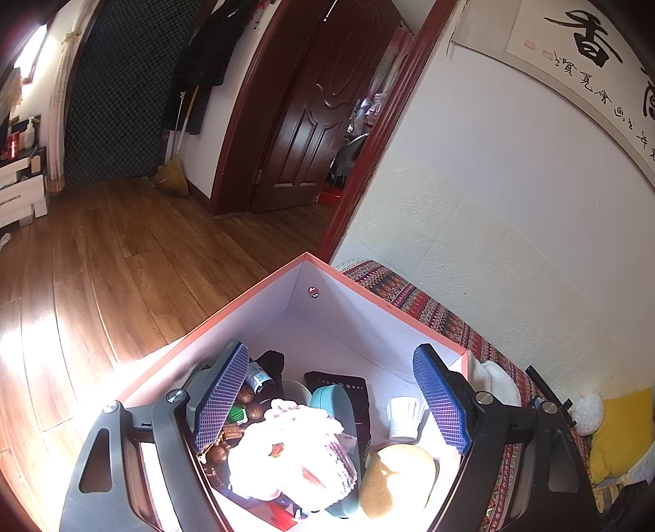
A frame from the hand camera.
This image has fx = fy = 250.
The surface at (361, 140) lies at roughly 2378 mm from the camera.
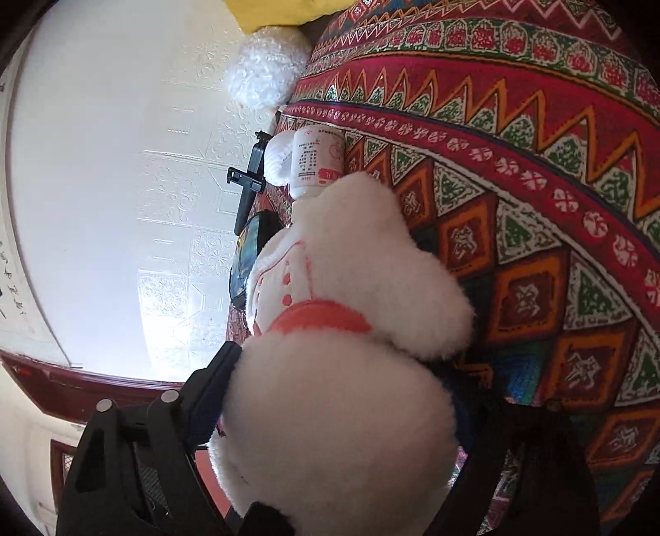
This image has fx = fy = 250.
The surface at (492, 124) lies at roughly 81 mm from the camera.
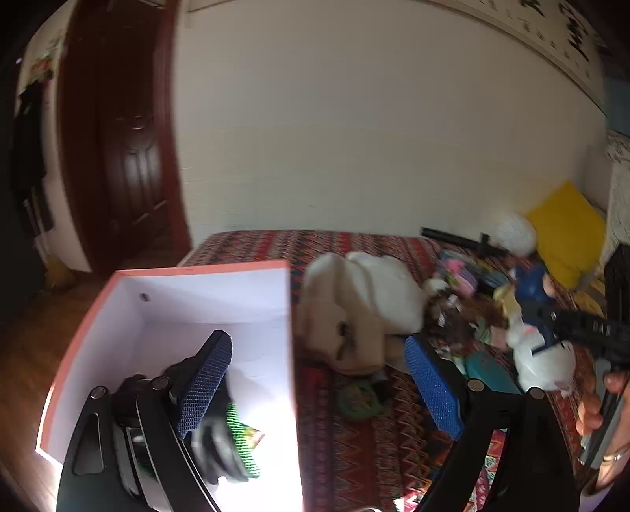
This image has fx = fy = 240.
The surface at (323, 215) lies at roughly 795 mm from the camera.
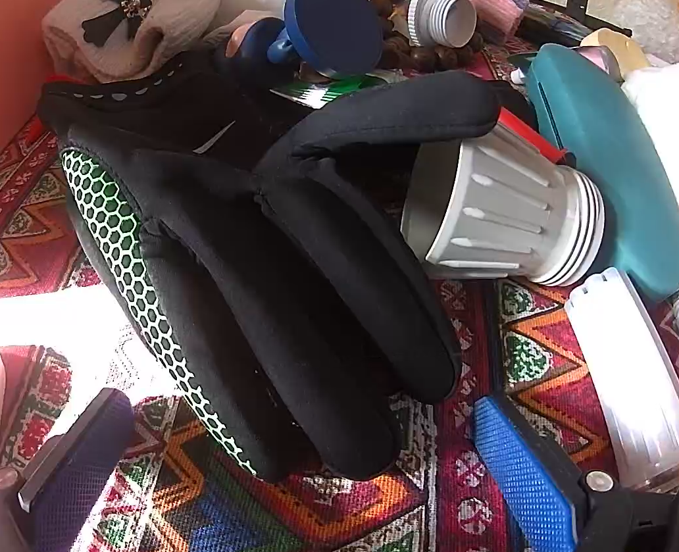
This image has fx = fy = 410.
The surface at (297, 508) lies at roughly 103 mm from the camera.
